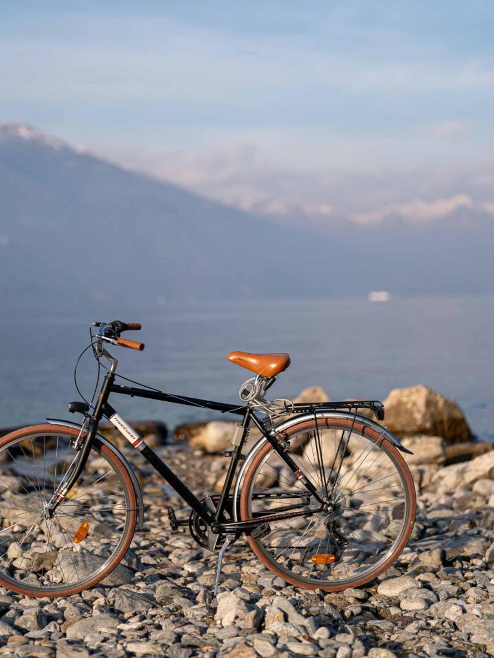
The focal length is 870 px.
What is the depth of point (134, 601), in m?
5.51
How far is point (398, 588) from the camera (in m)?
5.84
